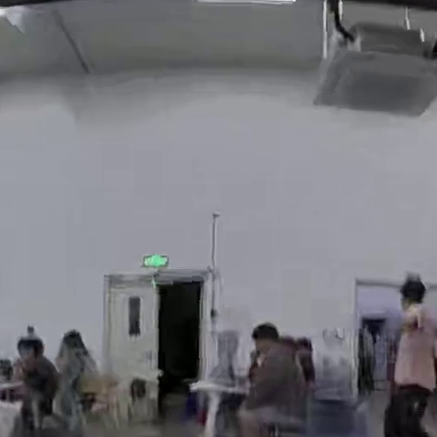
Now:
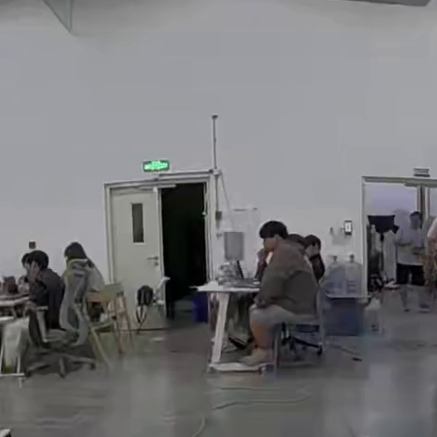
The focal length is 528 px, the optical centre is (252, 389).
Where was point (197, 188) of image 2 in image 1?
[194, 286]
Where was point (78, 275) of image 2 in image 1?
[73, 363]
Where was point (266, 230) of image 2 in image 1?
[259, 332]
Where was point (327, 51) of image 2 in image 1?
[326, 156]
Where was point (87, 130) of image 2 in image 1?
[91, 221]
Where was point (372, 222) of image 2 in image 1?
[364, 324]
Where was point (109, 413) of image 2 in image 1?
out of view
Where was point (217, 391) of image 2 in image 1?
out of view
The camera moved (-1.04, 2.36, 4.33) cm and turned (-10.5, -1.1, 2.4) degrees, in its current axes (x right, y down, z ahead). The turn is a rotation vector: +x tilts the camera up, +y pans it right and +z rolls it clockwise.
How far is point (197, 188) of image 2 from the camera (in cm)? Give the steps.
In image 1: (194, 286)
Lens distortion: too large to triangulate
Depth ≈ 693.6 cm
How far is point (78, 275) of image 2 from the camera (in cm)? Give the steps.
In image 1: (73, 363)
Lens distortion: too large to triangulate
Depth ≈ 461.2 cm
